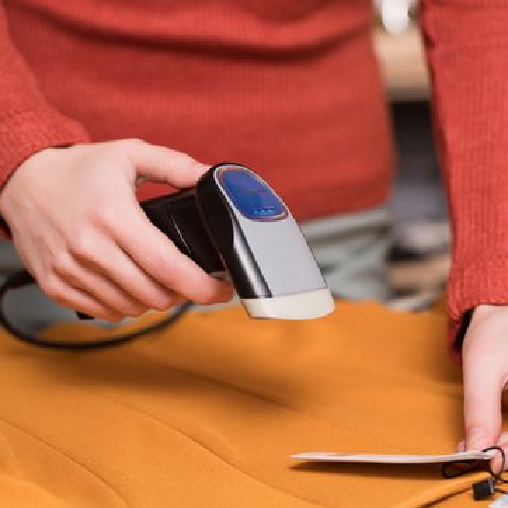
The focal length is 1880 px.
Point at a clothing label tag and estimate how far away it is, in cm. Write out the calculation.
Position in the image: (390, 458)
Edges: (292, 456), (493, 456)
Apparent size = 493 - 292 = 201 px
True size ≈ 11.1 cm
Distance = focal length * true size / apparent size = 1880 * 11.1 / 201 = 103.8 cm
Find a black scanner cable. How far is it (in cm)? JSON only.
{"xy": [72, 344], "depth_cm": 130.8}
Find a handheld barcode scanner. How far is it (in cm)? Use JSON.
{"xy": [223, 250], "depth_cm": 105.2}
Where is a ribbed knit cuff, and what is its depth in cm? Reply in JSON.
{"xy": [11, 155], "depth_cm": 115.9}
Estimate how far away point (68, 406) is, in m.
1.174
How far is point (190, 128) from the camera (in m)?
1.407
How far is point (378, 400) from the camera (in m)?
1.169
